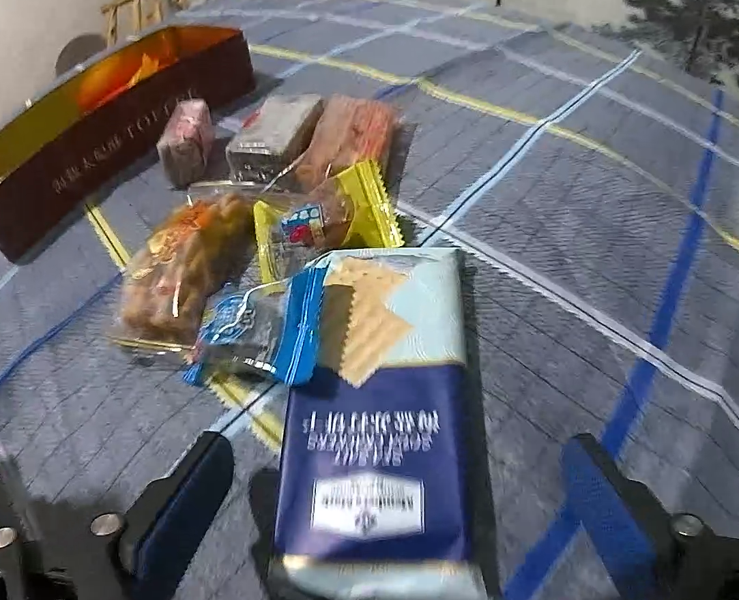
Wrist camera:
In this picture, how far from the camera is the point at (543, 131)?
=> 225 millimetres
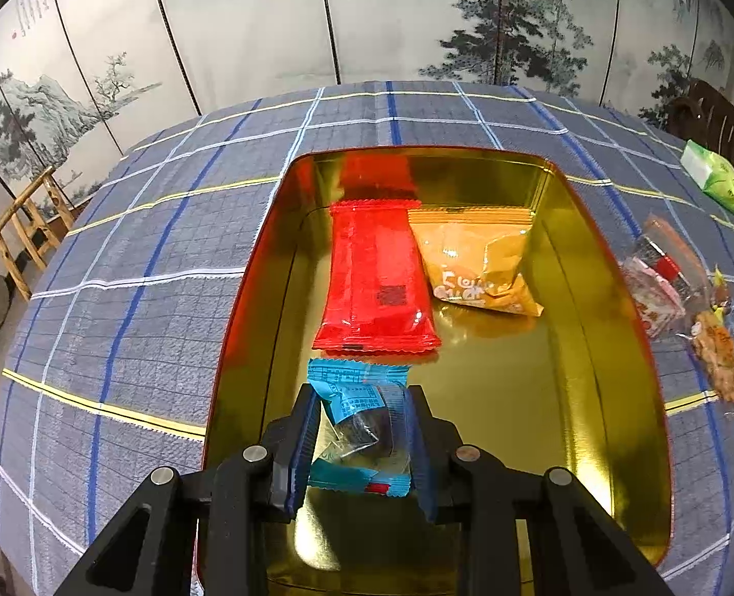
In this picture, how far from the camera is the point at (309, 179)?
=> 193 millimetres
